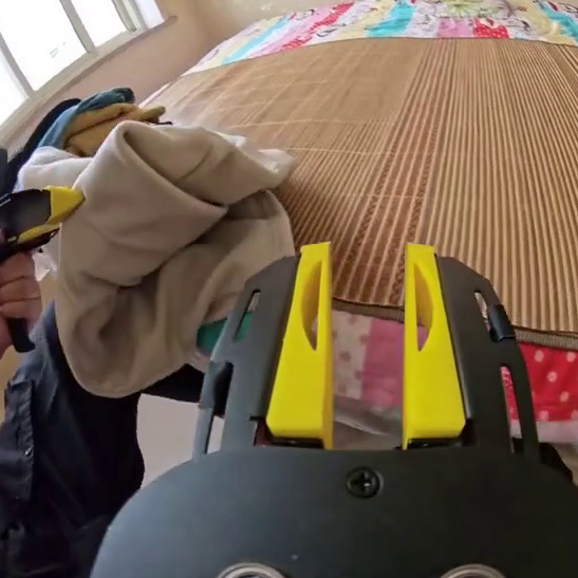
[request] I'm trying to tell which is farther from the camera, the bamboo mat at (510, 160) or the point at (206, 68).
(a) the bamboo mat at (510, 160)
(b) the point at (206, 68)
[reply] b
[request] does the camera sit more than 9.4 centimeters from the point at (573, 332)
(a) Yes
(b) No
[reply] a
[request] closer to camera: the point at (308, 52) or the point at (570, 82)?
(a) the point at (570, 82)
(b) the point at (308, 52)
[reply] a
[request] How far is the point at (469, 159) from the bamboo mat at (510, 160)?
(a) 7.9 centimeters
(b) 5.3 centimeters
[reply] b
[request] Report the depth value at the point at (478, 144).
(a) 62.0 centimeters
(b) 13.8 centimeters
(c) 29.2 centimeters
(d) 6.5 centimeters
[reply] c
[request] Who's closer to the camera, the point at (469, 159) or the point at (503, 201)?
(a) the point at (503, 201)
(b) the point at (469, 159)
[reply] a
